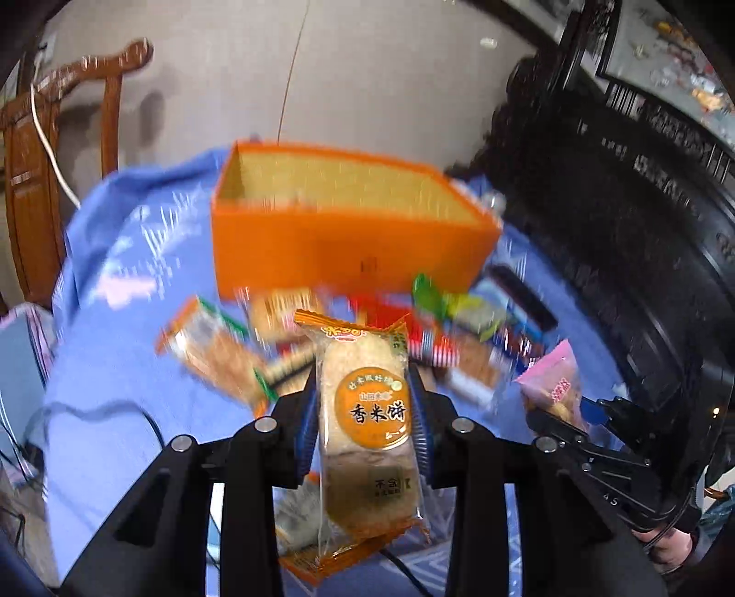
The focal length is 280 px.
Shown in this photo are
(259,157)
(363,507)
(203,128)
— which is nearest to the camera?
(363,507)

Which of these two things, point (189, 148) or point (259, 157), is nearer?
point (259, 157)

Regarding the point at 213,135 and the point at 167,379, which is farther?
the point at 213,135

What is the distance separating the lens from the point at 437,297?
0.33 metres

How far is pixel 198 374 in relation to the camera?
7.51 inches

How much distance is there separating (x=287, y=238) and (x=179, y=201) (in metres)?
0.32

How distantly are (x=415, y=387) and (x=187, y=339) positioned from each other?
176 mm

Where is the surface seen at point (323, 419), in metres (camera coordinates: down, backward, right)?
(0.043, -0.096, -0.015)

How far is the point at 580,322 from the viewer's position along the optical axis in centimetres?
42.6

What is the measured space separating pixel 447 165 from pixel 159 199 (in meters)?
0.67

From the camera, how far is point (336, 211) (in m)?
0.24

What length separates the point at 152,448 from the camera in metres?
0.16

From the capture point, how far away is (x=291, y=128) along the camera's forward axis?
0.50m

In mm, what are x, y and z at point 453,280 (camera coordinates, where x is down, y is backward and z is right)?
(-29, -368, 121)

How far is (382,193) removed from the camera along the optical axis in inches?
18.75

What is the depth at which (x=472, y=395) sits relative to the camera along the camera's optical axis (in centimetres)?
25.8

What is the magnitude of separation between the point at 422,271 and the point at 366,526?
0.954 ft

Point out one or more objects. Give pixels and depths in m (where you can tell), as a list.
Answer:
- black cable [115, 410]
- orange-wrapped rice cracker packet [365, 441]: 0.091 m
- carved wooden chair [37, 184]
